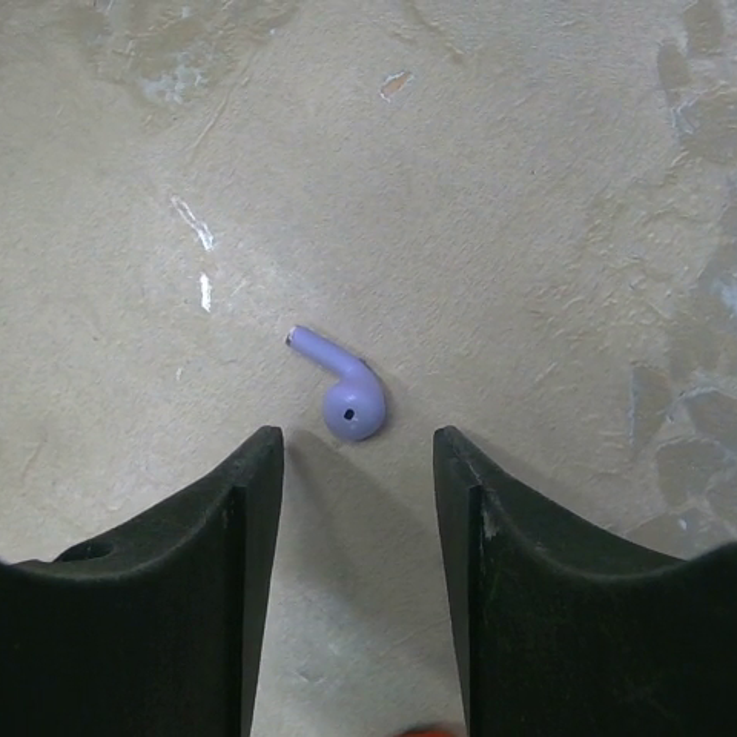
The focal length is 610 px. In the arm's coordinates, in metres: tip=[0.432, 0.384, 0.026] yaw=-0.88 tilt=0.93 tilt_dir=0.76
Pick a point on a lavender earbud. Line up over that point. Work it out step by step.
Lavender earbud: at (353, 407)
Where the gripper would land: (358, 439)
Error right in the picture: about -0.001 m
Error up in the picture: about 0.008 m
Picture right, in the arm's axes = (cos(yaw), sin(yaw)) = (cos(-0.88), sin(-0.88)) = (0.637, -0.771)
Picture up, in the arm's axes = (-sin(yaw), cos(yaw)) = (0.771, 0.637)
Move = error right * picture right + error up * picture up = -0.001 * (0.637, -0.771) + 0.008 * (0.771, 0.637) = (0.006, 0.006) m
Target = tip + move = (0.432, 0.384) + (0.006, 0.006) = (0.438, 0.390) m
Length of the move = sqrt(0.006^2 + 0.006^2) = 0.008 m
Lined up before moving (within 0.02 m)? 0.008 < 0.02, so yes
